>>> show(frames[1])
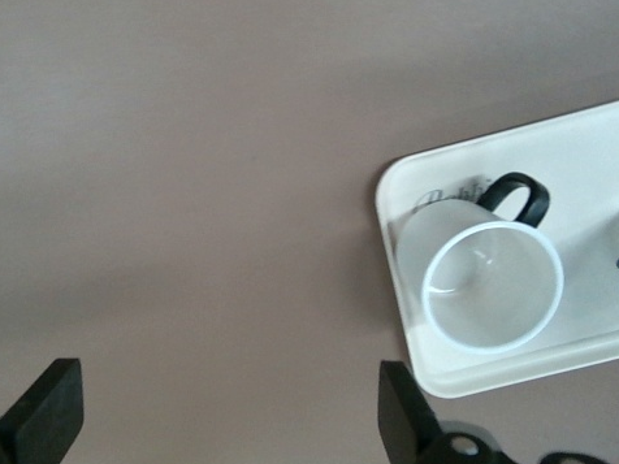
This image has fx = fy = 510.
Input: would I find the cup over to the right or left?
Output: Right.
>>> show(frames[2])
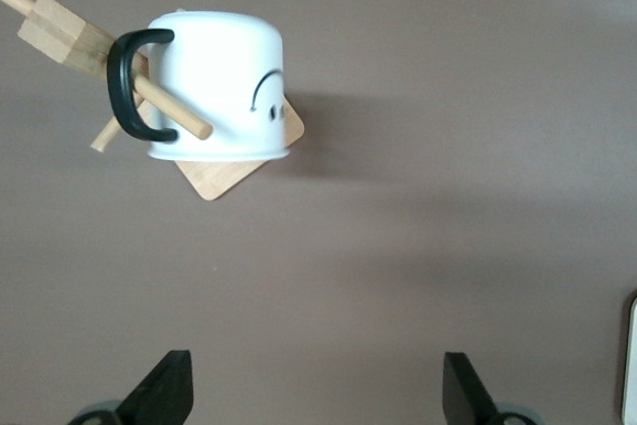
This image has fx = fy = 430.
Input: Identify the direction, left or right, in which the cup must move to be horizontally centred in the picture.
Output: Right.
